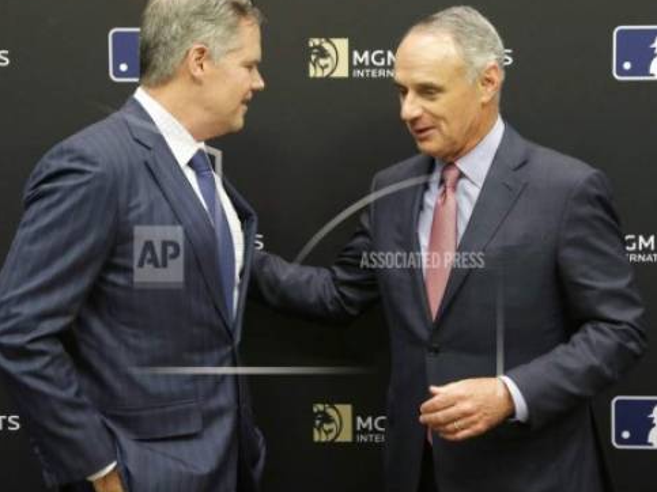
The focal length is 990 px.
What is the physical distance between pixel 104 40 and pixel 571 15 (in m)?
1.10

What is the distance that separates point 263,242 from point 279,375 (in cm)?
34

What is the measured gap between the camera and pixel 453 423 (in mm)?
1804

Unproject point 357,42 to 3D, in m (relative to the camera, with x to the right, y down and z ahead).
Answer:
(0.07, -0.48, 2.33)

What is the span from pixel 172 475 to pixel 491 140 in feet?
2.91

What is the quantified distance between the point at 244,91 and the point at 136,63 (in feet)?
1.82

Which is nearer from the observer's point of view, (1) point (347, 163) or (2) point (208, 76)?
(2) point (208, 76)

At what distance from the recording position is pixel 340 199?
2.41 metres

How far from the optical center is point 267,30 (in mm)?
2342

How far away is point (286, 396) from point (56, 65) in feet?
3.22

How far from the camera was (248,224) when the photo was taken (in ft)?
6.79

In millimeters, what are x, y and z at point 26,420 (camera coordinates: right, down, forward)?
(-519, 300, 1694)

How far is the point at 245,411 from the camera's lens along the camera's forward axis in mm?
1957

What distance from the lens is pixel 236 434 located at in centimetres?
192

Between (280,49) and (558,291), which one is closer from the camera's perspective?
(558,291)

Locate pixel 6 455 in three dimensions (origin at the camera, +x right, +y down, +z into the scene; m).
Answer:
(-0.82, 0.53, 2.51)

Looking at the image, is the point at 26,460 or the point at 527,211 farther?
the point at 26,460

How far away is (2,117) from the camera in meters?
2.38

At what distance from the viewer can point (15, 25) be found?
2.35m

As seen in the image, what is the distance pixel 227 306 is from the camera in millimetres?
1873

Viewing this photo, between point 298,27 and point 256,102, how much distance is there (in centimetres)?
20
